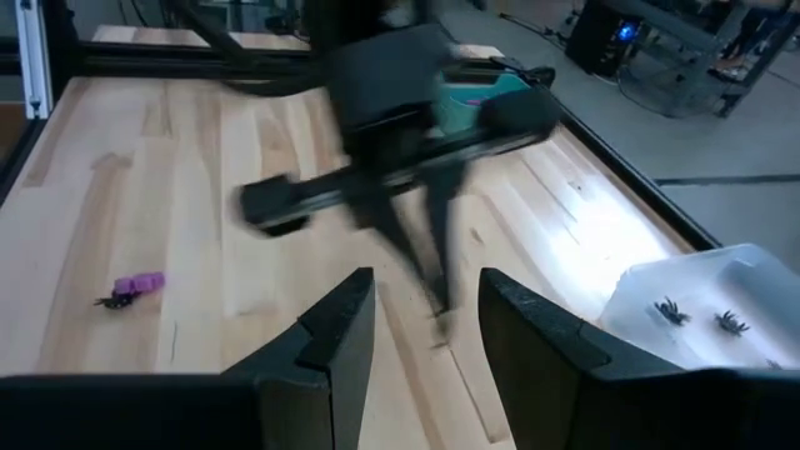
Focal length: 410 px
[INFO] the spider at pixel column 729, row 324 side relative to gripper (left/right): right
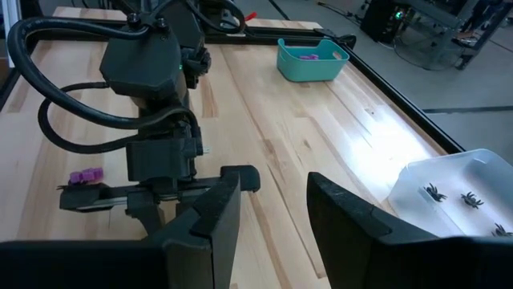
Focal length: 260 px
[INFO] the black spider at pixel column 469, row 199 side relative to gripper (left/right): right
